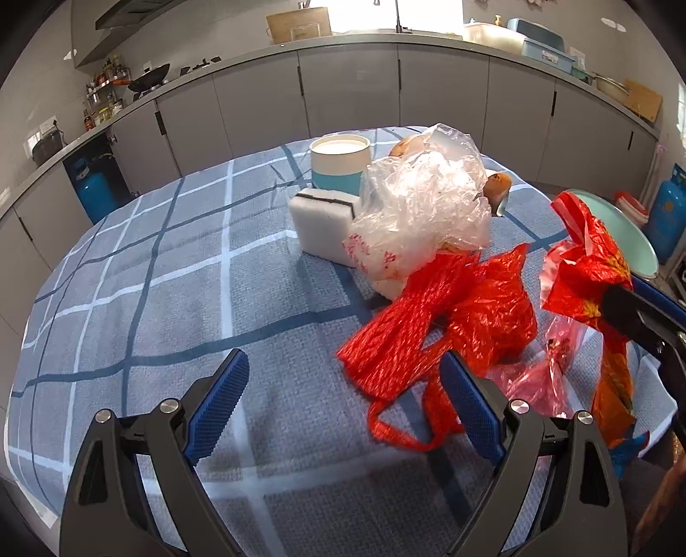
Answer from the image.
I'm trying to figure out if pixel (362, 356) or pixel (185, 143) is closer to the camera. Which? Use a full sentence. Pixel (362, 356) and pixel (185, 143) differ in depth, and the closer of them is pixel (362, 356).
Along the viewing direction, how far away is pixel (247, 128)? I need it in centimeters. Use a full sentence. The picture puts pixel (247, 128) at a depth of 106.9 cm.
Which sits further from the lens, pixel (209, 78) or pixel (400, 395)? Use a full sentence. Seen from the camera, of pixel (400, 395) and pixel (209, 78) the further one is pixel (209, 78).
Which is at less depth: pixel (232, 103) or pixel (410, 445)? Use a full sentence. Between pixel (232, 103) and pixel (410, 445), the one that comes first in depth is pixel (410, 445).
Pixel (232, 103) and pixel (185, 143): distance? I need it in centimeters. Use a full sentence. A string stretched from pixel (232, 103) to pixel (185, 143) would measure 36.4 cm.
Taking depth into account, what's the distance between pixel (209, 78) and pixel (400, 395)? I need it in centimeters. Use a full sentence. As the crow flies, pixel (209, 78) to pixel (400, 395) is 140.8 cm.
